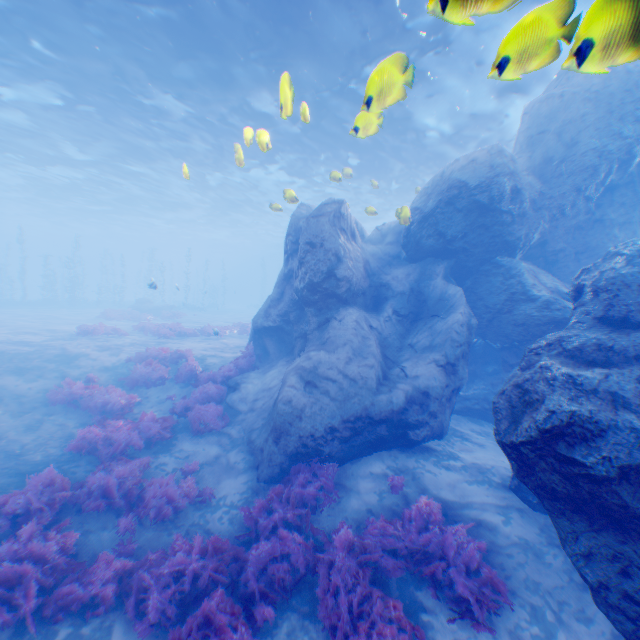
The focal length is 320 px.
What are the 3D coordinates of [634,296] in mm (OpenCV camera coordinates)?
(6012, -449, 6117)

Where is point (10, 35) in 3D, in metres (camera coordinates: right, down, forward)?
(-12.41, -11.41, 12.84)

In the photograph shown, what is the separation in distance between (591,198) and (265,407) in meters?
13.5

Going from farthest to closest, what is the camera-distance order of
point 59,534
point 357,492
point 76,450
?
point 76,450, point 357,492, point 59,534

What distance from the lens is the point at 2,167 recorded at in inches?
1126

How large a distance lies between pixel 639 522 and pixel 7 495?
10.7m

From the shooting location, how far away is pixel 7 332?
17672 millimetres

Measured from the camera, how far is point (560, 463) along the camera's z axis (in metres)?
4.41

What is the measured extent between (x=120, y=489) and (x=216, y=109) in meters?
18.2

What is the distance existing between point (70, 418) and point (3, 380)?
3.52m

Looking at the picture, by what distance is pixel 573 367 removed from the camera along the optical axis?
211 inches

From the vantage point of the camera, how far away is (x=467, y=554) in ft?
18.8

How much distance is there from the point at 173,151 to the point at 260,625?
26348mm

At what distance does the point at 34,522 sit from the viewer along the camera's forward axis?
593 cm

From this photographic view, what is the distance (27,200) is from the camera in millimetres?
40375

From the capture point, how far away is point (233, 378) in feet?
38.3

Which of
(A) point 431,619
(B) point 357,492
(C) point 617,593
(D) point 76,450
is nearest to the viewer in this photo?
(C) point 617,593

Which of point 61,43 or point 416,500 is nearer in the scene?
point 416,500

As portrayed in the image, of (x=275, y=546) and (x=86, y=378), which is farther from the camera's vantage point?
(x=86, y=378)

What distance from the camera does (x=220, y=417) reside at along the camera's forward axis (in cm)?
992

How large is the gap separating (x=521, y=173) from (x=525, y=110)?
13.7 ft

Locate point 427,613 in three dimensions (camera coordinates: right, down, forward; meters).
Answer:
(1.81, 4.95, 5.40)

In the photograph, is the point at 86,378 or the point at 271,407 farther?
the point at 86,378
